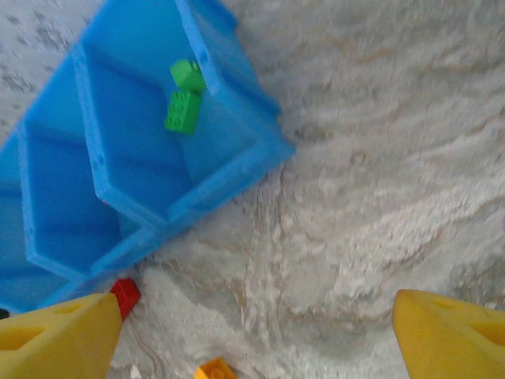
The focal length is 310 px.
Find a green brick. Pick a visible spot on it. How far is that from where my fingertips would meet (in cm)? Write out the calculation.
Where the fingertips would meet: pixel (257, 306), depth: about 9.3 cm
Green brick: pixel (181, 120), depth: about 36.5 cm
Forward = object depth - fingertip depth = 36.5 - 9.3 = 27.2 cm
Right of the fingertips: about -8.6 cm
Down from the fingertips: about -11.8 cm
Distance = sqrt(forward^2 + right^2 + down^2) = sqrt(27.2^2 + (-8.6)^2 + (-11.8)^2) = 30.9 cm
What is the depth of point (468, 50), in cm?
22.9
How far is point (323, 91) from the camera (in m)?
0.292
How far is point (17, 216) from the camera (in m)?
0.499
